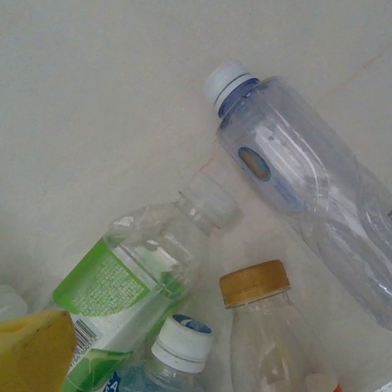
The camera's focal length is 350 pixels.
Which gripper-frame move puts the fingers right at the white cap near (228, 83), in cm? 1.0 centimeters left, 4.4 centimeters up, 14.6 centimeters forward
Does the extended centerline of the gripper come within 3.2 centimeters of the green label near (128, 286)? no
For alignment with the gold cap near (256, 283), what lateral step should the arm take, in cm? 0.6 centimeters right
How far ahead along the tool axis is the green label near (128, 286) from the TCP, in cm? 7.1 centimeters
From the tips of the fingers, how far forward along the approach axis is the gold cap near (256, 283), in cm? 8.3 centimeters
